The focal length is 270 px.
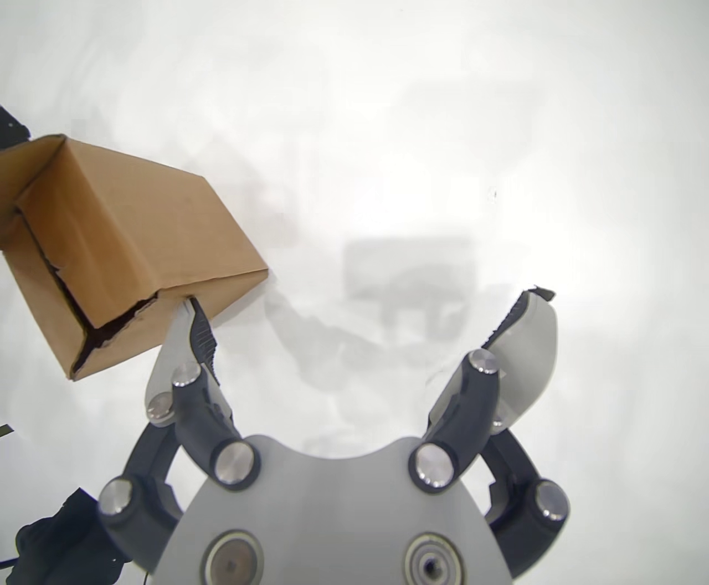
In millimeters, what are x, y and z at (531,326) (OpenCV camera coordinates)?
(55, 14, 76)

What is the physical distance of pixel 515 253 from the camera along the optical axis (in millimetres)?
135

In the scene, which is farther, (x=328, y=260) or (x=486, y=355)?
(x=328, y=260)

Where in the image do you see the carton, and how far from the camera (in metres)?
(115, 244), 0.097 metres

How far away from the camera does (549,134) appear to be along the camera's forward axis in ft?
0.405

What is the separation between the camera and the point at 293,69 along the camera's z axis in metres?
0.148

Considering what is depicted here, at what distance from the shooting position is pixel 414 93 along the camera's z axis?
0.444 ft

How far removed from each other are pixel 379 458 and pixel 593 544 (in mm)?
218

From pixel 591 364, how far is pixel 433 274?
9.7cm

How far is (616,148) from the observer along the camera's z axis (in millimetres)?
117

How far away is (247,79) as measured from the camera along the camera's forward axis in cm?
15.6

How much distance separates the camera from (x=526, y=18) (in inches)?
4.64

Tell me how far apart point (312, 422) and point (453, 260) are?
0.465 ft

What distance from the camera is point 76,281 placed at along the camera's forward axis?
104 millimetres

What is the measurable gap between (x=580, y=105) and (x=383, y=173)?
0.101m

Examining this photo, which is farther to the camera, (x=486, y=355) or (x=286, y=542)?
(x=486, y=355)

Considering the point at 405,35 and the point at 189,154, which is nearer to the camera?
the point at 405,35

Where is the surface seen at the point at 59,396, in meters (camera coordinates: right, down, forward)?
(-0.302, 0.124, 0.255)
